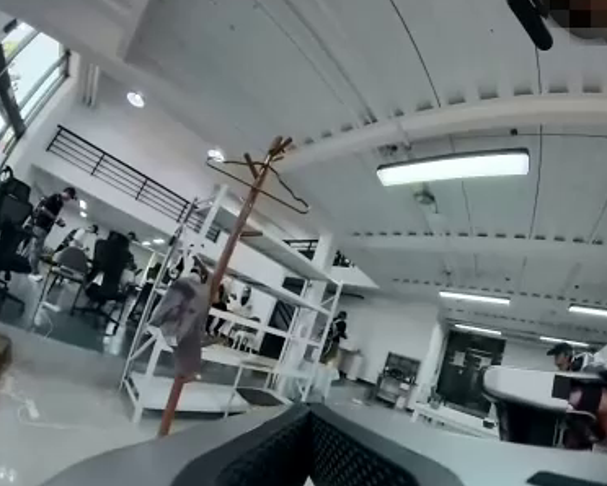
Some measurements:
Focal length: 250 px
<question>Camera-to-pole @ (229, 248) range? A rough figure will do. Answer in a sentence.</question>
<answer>Relative to the camera, the pole @ (229, 248) sits at a depth of 0.8 m.</answer>
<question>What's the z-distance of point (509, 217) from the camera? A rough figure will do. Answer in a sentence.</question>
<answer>The camera sees point (509, 217) at a depth of 2.4 m.</answer>
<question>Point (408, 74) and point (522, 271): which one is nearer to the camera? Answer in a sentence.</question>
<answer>Of the two, point (408, 74) and point (522, 271), the one nearest the camera is point (408, 74).</answer>
